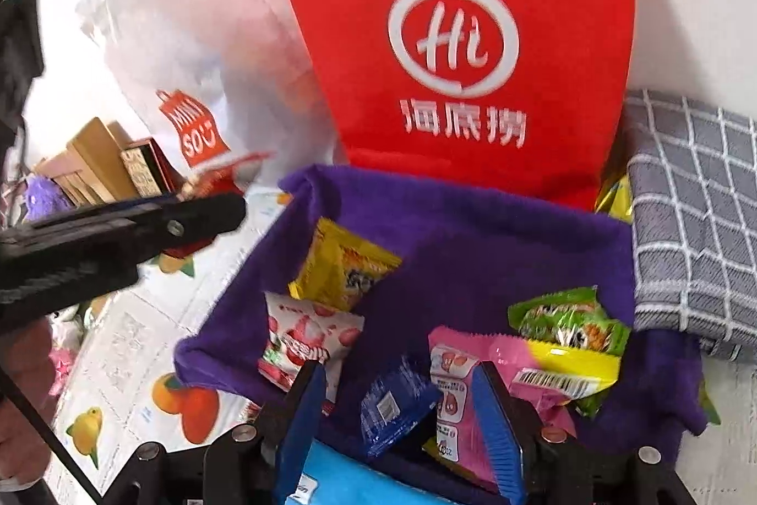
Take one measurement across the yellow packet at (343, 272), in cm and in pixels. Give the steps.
True size ≈ 5.2 cm
Endpoints: (326, 307), (361, 237)
Size in pixels = √((361 − 326)² + (307 − 237)²) = 78 px
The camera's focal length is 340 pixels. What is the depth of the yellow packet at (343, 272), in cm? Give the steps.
Depth = focal length × true size ÷ size in pixels = 340 × 5.2 ÷ 78 = 22.7 cm
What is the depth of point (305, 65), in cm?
26.9
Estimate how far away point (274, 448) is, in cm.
7.3
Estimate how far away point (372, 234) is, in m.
0.291
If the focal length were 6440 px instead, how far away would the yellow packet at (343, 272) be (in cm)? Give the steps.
Depth = focal length × true size ÷ size in pixels = 6440 × 5.2 ÷ 78 = 429.3 cm
